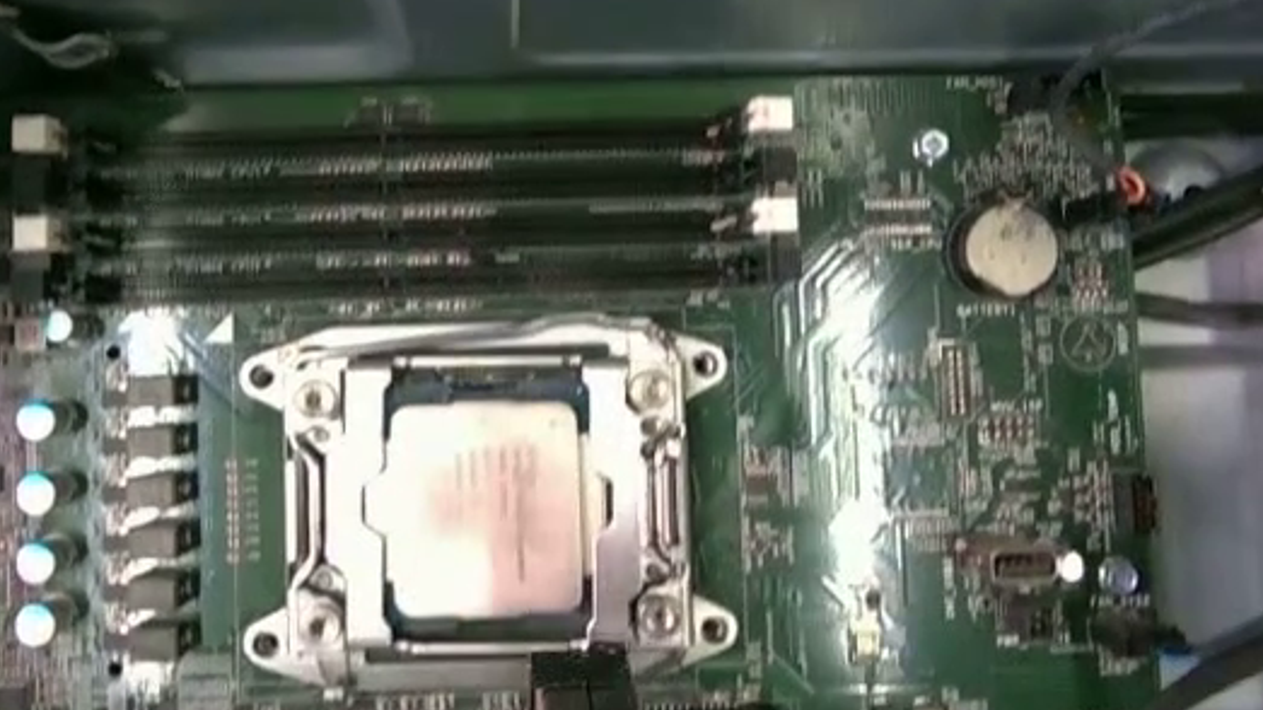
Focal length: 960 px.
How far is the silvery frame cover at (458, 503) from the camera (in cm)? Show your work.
Physical size ≈ 8.2 cm
Edges: (288, 510), (686, 495)
Apparent size = √((686 − 288)² + (510 − 495)²) = 398 px
Distance from the camera = focal length × physical size ÷ apparent size = 960 × 8.2 ÷ 398 = 19.8 cm
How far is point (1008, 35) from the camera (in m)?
0.20
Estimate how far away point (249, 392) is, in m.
0.20
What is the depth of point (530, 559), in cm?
19.4
